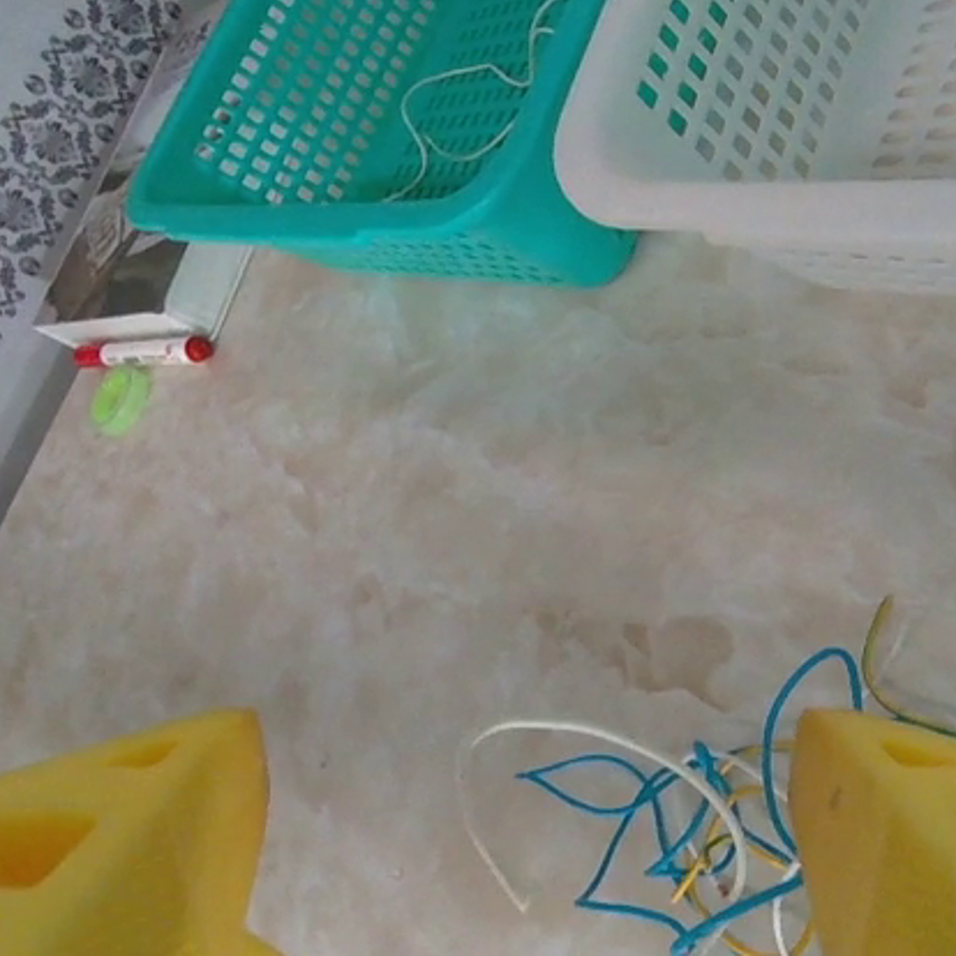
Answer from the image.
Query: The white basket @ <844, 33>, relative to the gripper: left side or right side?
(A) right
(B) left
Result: (A)
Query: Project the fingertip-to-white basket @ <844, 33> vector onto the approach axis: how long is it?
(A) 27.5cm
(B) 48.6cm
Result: (A)
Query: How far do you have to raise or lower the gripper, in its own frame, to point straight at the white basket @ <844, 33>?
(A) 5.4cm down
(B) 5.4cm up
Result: (B)
